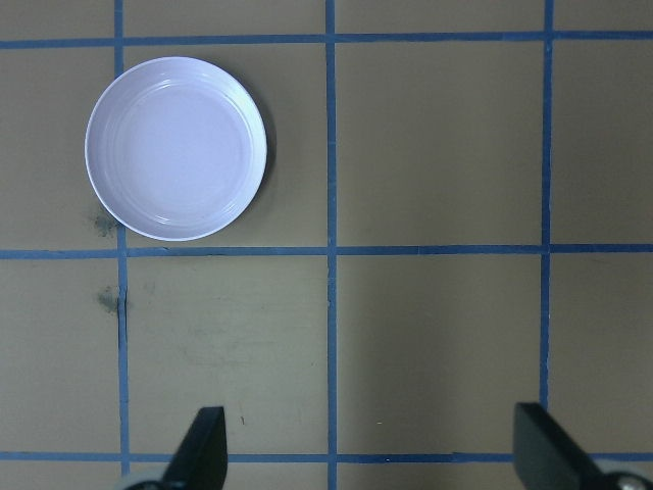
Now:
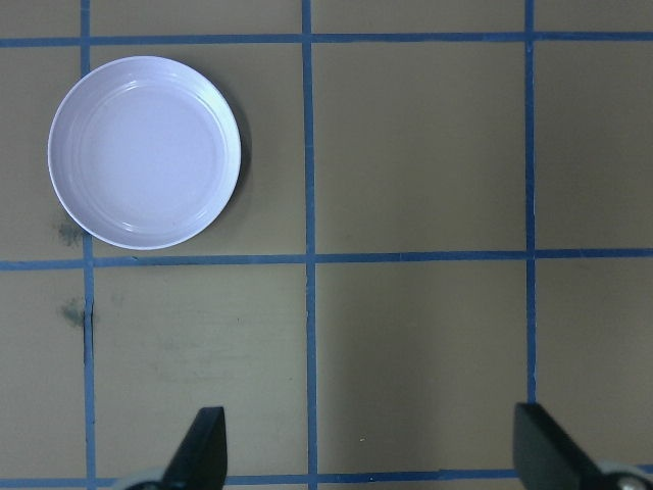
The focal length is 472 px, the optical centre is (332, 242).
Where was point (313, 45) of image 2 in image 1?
[336, 45]
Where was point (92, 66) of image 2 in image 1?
[126, 66]
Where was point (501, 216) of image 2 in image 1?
[517, 212]
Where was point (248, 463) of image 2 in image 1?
[272, 443]
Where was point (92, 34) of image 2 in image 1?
[125, 35]
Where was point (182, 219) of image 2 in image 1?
[210, 213]
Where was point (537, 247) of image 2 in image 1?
[552, 242]
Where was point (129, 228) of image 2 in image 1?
[160, 220]
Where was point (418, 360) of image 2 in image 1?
[434, 349]
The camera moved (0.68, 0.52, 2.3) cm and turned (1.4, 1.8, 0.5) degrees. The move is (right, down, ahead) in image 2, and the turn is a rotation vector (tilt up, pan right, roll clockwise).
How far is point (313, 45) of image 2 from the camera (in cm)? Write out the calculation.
Match in image 1: (336, 45)
Lens distortion: small
Corrected for the turn = (336, 45) rotated by (-1.4, -1.8, -0.5) degrees = (320, 58)
Parallax in y = 58 - 45 = 13 px
Pixels from centre = 58 - 242 = -184 px
Depth = (focal length × move down - pixels from centre × move ahead) / parallax = (472 × 0.52 - (-184) × 2.3) / 13 = (245.44 - (-423.2)) / 13 = 668.64 / 13 = 51.4 cm
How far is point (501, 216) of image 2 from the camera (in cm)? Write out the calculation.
Match in image 1: (517, 212)
Lens distortion: small
Corrected for the turn = (517, 212) rotated by (-1.4, -1.8, -0.5) degrees = (500, 222)
Parallax in y = 222 - 216 = 6 px, too small to triangulate
Estimated depth ≈ 51.4 cm
